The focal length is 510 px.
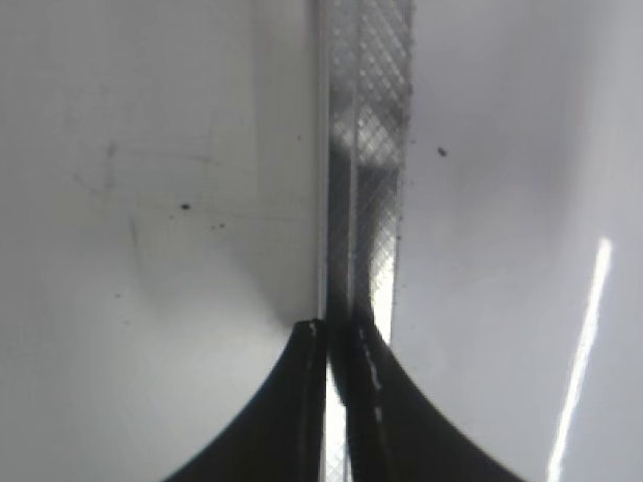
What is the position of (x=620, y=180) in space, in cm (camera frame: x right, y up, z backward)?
(6.8, 1.4, -11.7)

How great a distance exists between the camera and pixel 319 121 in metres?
0.104

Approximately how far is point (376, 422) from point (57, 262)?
0.255 feet

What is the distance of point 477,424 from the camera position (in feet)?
0.466

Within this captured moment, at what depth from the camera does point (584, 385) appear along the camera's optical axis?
0.458ft

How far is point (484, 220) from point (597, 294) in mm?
37

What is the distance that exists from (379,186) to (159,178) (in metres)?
0.046

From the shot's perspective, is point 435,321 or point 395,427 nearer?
point 395,427

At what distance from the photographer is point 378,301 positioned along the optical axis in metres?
0.118

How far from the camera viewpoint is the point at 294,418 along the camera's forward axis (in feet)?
0.262

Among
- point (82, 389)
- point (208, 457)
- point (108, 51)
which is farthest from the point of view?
point (82, 389)

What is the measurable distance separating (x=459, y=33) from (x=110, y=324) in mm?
101

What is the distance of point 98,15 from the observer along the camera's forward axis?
3.80 inches

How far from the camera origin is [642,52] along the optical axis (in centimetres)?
11.4

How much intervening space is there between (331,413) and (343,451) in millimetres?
12

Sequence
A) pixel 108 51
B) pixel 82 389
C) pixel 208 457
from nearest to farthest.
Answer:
pixel 208 457
pixel 108 51
pixel 82 389

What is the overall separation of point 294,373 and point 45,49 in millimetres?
77

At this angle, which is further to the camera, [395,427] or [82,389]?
[82,389]

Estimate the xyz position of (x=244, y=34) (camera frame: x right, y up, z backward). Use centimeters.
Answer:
(-1.5, 3.9, -9.6)

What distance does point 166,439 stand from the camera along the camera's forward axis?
0.445 ft

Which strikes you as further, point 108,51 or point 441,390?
point 441,390

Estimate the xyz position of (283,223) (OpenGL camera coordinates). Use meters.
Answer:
(-0.008, 0.004, -0.111)

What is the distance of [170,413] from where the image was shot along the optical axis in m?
0.133
